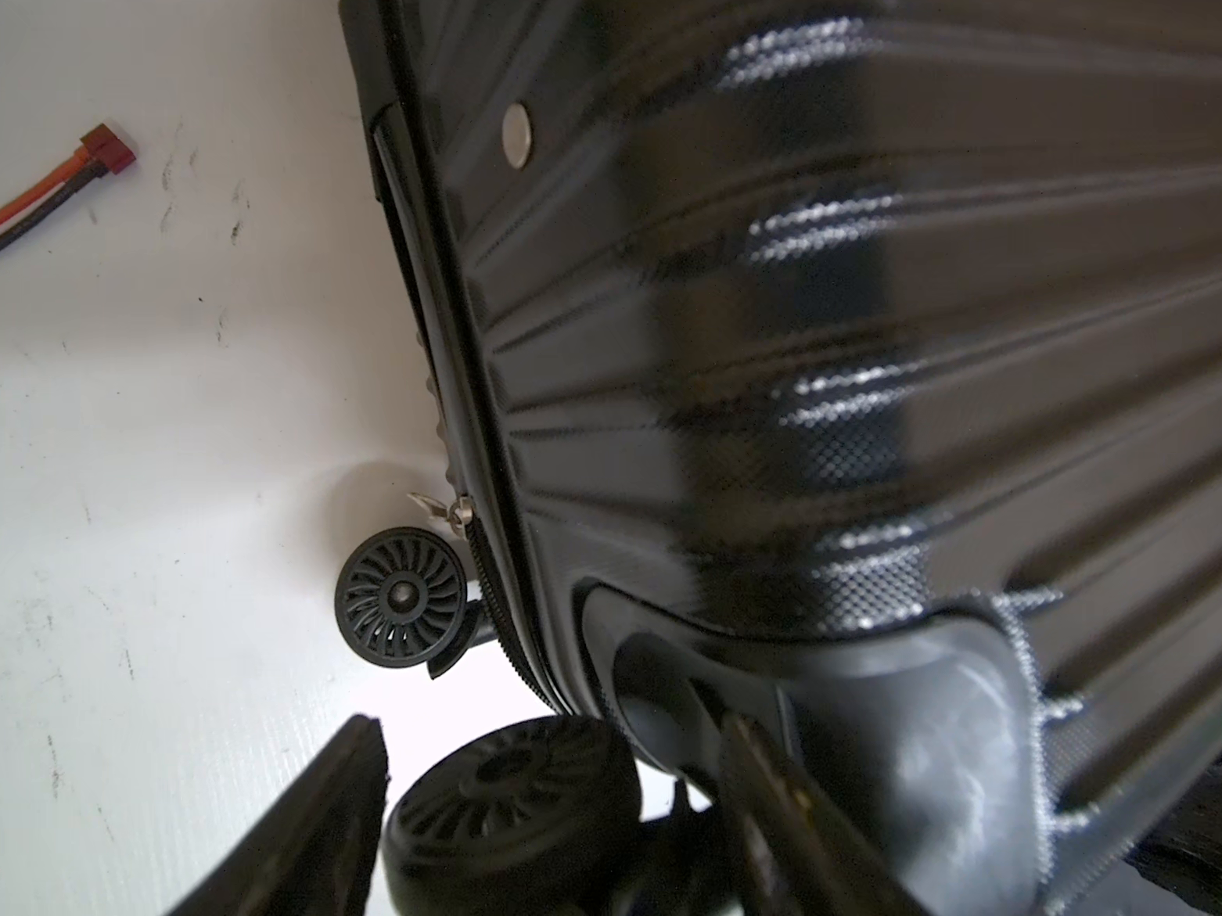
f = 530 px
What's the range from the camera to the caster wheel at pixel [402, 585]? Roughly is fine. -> 0.23 metres
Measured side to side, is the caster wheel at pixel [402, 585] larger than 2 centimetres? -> Yes
